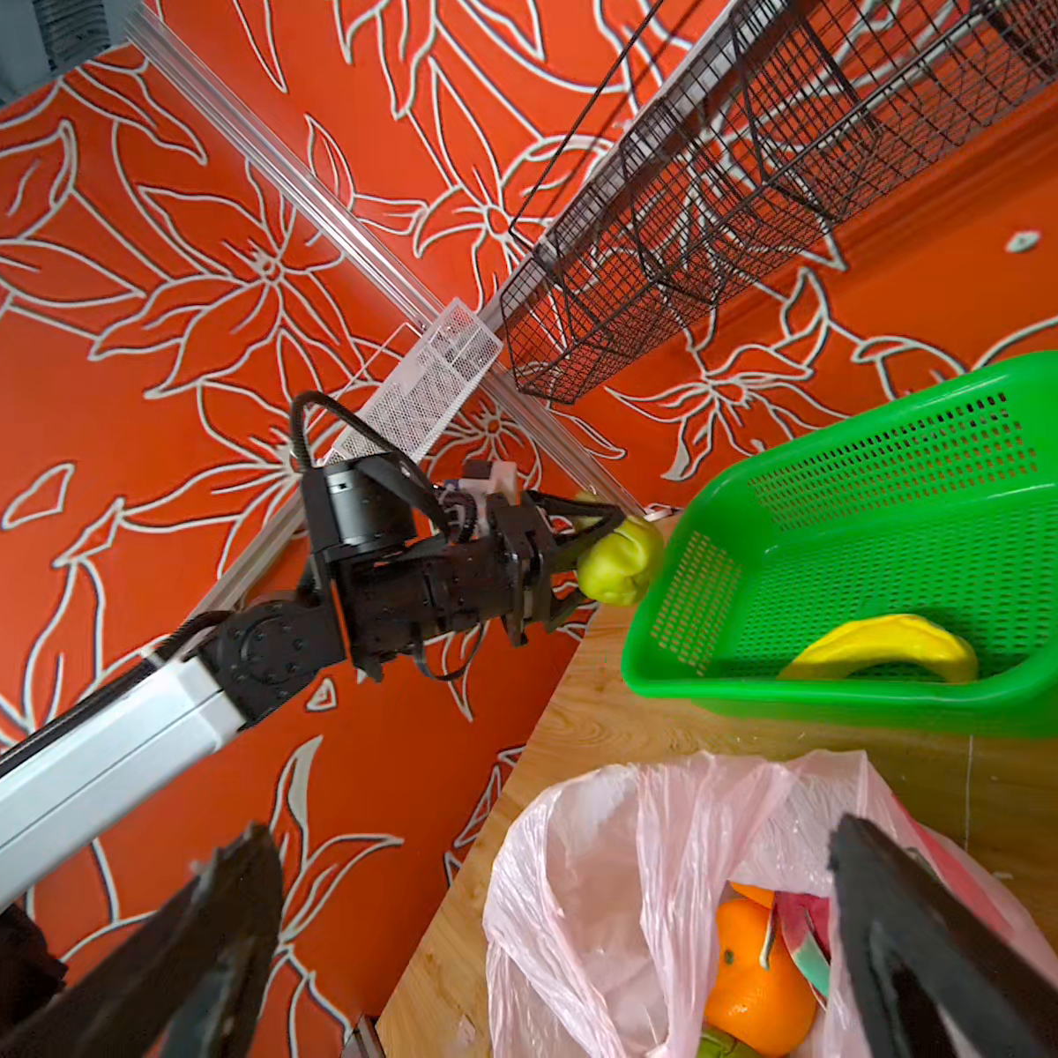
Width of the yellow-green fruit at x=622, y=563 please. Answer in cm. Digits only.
7.2
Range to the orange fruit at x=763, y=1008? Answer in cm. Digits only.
33.4
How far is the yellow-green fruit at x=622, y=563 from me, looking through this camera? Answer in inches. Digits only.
18.3
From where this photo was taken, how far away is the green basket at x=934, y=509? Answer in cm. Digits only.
51.1
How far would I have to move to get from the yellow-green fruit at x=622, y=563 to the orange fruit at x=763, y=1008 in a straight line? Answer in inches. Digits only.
10.5
